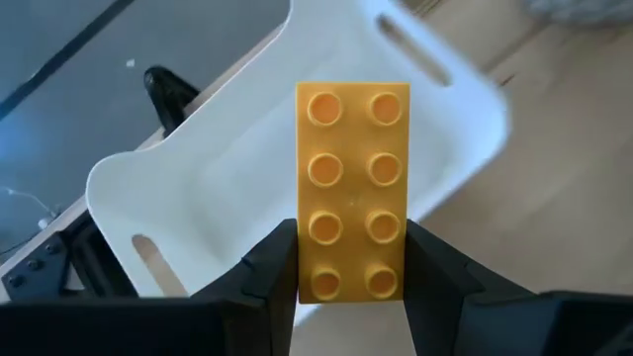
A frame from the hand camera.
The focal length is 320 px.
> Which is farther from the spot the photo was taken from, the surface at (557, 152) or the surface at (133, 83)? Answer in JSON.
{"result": "surface at (133, 83)"}
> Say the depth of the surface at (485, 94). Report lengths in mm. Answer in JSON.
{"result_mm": 146}
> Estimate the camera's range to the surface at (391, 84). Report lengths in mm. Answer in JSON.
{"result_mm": 88}
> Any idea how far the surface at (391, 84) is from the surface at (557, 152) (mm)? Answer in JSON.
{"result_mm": 179}
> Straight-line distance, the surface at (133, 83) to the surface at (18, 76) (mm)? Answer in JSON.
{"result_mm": 595}
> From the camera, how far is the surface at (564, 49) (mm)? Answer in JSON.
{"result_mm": 215}
